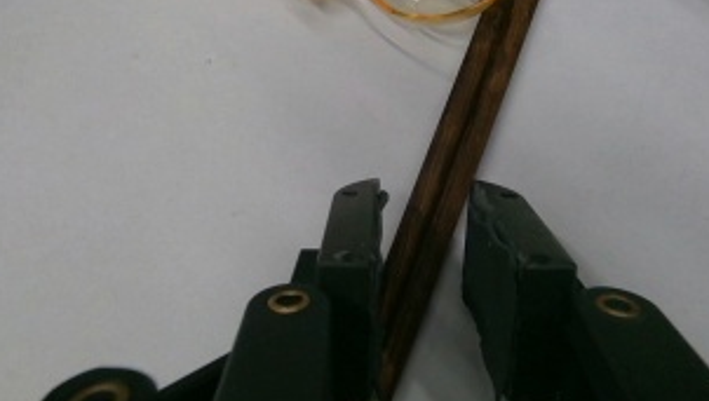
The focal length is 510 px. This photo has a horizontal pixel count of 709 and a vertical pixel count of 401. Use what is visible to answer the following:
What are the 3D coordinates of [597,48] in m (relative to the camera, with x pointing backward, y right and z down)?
(-0.131, 0.064, -0.040)

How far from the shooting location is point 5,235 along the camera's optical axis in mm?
129

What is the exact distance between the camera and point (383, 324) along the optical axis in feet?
0.324

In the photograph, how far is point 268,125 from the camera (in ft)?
0.435

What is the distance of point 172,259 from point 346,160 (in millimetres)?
47

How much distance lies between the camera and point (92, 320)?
117 millimetres

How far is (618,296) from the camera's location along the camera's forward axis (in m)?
0.065

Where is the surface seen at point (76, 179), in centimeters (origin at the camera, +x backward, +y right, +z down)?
(-13.3, -7.1, -0.6)

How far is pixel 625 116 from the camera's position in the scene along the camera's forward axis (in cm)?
12.2

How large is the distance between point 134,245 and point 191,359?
0.104 feet

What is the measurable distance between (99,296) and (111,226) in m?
0.017

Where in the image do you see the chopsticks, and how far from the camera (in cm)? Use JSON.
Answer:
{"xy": [487, 52], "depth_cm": 13.2}

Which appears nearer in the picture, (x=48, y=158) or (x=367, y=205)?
(x=367, y=205)

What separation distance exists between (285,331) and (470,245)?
0.040 m

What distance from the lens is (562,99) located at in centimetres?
12.6

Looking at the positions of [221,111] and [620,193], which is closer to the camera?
[620,193]

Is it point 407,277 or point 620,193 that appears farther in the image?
point 620,193

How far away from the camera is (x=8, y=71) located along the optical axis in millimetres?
150
